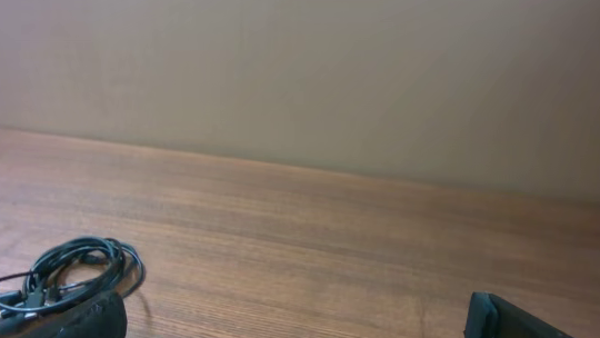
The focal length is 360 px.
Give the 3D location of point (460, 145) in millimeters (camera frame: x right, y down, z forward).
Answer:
(269, -40, 601)

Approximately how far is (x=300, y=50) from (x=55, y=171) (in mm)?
433

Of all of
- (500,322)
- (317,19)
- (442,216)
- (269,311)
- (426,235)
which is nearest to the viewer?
(500,322)

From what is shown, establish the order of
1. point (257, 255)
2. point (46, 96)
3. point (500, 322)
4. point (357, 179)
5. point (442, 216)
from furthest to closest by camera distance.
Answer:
point (46, 96) → point (357, 179) → point (442, 216) → point (257, 255) → point (500, 322)

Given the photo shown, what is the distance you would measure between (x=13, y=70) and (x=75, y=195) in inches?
14.19

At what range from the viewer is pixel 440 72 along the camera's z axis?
0.562 meters

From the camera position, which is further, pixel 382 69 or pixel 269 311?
pixel 382 69

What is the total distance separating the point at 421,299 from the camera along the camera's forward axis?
0.361 meters

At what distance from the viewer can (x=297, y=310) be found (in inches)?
13.23

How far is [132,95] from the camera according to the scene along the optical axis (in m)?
0.661

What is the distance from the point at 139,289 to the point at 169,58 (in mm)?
418

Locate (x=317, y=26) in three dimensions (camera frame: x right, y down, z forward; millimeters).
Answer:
(27, -221, 564)

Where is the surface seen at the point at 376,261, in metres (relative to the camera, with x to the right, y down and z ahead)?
(0.088, 0.107, 0.411)

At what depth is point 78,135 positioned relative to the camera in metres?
0.715

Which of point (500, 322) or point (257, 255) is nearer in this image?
point (500, 322)

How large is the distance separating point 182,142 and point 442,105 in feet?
1.531

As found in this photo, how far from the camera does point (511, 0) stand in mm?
509

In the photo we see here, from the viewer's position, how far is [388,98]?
1.937ft

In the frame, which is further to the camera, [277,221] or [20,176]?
[20,176]

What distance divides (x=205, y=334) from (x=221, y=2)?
48.5 centimetres

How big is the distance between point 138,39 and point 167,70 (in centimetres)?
6.8

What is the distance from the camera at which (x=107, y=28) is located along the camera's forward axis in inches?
24.40

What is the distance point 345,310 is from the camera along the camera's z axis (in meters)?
0.340
